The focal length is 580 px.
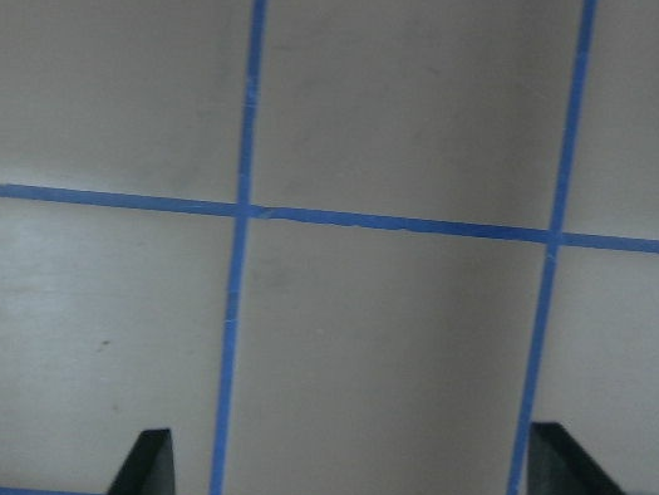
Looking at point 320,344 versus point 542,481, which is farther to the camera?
point 320,344

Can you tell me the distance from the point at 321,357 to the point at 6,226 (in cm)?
24.3

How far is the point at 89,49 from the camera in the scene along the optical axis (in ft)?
1.25

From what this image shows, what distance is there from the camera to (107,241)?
16.03 inches

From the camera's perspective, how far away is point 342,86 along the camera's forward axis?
39.5cm

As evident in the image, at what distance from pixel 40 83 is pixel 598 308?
1.392 feet

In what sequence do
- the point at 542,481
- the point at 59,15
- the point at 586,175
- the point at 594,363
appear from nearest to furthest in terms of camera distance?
the point at 542,481, the point at 59,15, the point at 586,175, the point at 594,363

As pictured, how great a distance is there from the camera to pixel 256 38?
385 millimetres

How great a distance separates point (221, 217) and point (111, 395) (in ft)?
0.52

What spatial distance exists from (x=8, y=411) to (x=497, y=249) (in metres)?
0.38

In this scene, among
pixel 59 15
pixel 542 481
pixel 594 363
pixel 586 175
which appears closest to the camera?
pixel 542 481

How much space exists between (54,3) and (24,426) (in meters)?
0.30

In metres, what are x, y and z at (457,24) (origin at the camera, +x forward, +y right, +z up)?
(0.391, 0.086, 0.149)

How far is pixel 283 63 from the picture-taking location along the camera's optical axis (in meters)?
0.39

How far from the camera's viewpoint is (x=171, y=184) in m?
0.40

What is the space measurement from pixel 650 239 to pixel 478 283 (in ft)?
0.42

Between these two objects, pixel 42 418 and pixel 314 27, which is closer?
pixel 314 27

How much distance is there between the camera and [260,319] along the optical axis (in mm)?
425

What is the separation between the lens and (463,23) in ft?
1.28

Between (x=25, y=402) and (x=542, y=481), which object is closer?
(x=542, y=481)

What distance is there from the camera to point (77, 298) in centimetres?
41.4

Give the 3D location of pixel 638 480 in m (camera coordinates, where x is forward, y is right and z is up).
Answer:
(0.469, 0.240, -0.181)

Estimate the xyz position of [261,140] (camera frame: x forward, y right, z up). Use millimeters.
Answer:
(399, -47, 74)
